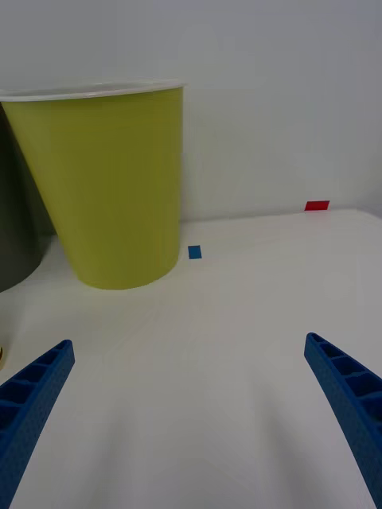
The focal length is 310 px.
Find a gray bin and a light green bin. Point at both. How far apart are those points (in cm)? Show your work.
Gray bin: pixel (15, 231), depth ≈ 40.4 cm
Light green bin: pixel (111, 183), depth ≈ 32.3 cm
Gap in the image plane ≈ 15.2 cm
Depth gap = 40.4 − 32.3 = 8.1 cm
Distance = √(gap in the image plane² + depth gap²) = √(15.2² + 8.1²) = 17.2 cm
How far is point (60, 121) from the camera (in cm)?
27.9
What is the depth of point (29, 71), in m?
0.413
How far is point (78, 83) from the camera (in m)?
0.429
